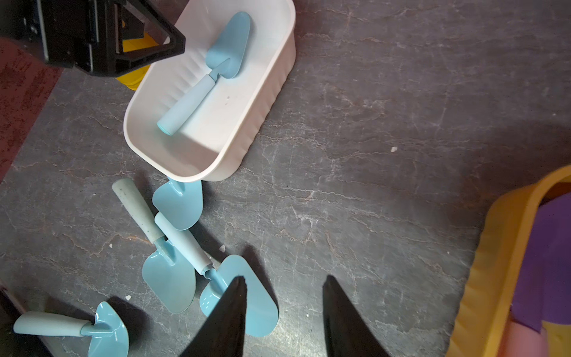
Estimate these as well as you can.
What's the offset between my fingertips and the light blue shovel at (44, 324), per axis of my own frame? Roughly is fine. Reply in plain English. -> 33 cm to the left, 21 cm down and 10 cm forward, relative to the hand.
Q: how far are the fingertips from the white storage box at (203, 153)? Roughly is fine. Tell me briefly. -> I estimate 25 cm.
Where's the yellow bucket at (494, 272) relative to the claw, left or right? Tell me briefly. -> Right, judging by the image.
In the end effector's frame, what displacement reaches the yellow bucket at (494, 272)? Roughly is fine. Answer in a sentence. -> It's 16 cm to the right, 4 cm down and 4 cm forward.
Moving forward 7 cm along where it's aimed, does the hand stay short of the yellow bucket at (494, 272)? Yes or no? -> No
